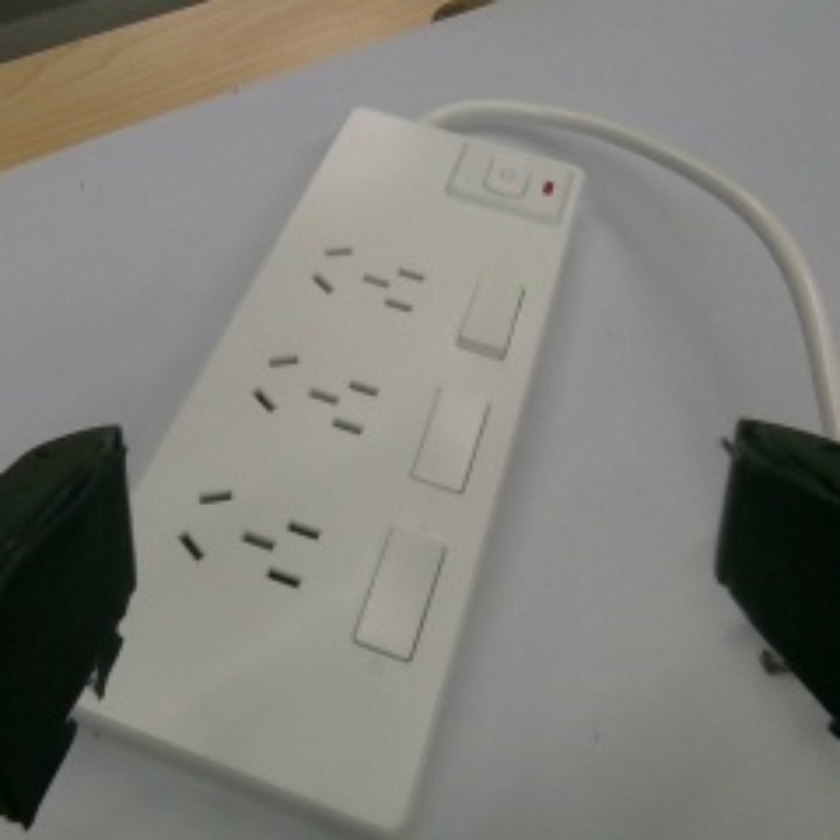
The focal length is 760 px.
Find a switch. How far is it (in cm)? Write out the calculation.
Position in the image: (397, 603)
Endpoints: (381, 652), (420, 536)
Apparent size = √((420 − 381)² + (652 − 536)²) = 122 px
Physical size ≈ 2.9 cm
Distance from the camera = focal length × physical size / apparent size = 760 × 2.9 / 122 = 18.1 cm
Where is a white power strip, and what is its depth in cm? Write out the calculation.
Position in the image: (313, 498)
Endpoints: (181, 417), (491, 504)
Apparent size = √((491 − 181)² + (504 − 417)²) = 322 px
Physical size ≈ 8.2 cm
Distance from the camera = focal length × physical size / apparent size = 760 × 8.2 / 322 = 19.4 cm
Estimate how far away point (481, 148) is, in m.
0.255
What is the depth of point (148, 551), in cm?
17.9
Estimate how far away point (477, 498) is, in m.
0.189
